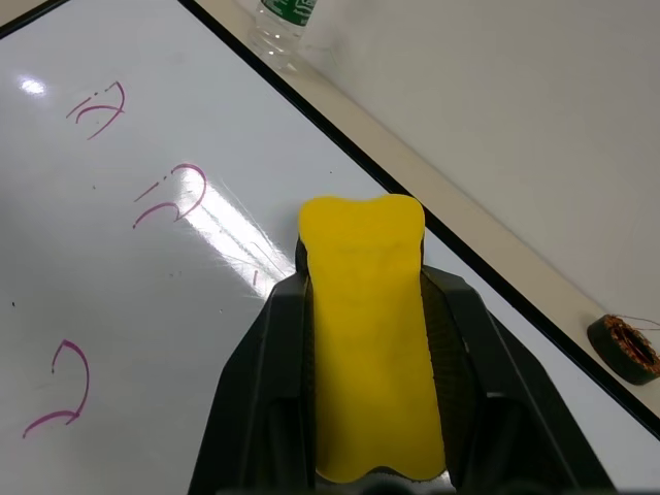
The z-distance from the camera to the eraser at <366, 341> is 89 mm.
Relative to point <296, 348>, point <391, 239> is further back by 34 mm.
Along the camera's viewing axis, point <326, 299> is 94 mm out.
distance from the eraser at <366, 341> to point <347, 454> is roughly 23 mm
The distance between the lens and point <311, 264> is 99 mm.
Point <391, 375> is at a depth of 86 mm.
